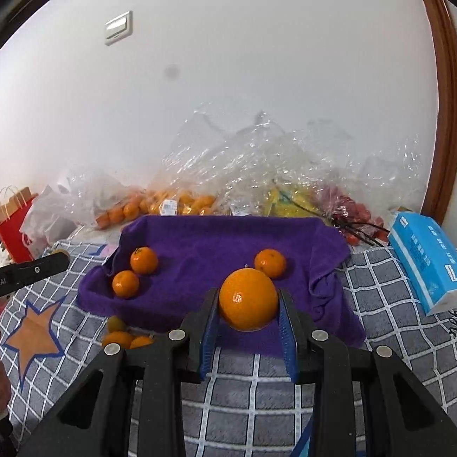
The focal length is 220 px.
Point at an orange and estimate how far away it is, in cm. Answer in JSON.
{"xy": [247, 294], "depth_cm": 10.2}
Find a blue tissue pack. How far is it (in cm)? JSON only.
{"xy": [432, 265], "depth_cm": 19.8}
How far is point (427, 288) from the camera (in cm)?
20.2
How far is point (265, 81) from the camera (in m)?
0.354
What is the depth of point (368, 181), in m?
0.370
